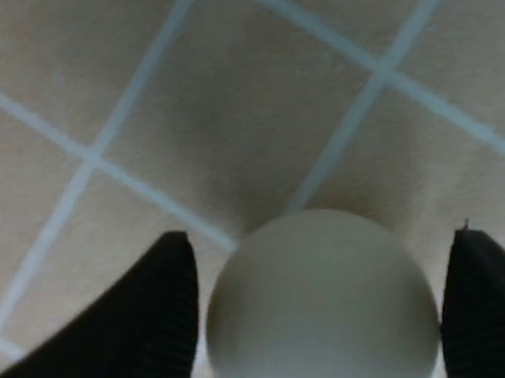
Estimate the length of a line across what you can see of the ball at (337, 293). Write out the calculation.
True size ≈ 3.6 cm
Edge pixels: (212, 293), (431, 293)
Size in pixels = 431 - 212 = 219 px
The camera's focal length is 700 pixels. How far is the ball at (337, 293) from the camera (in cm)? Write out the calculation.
Depth = focal length * true size / size in pixels = 700 * 3.6 / 219 = 11.5 cm
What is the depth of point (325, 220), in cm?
11.8
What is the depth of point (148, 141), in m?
0.140
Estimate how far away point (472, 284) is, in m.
0.101
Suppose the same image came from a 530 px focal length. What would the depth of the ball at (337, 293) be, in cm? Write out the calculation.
Depth = focal length * true size / size in pixels = 530 * 3.6 / 219 = 8.7 cm
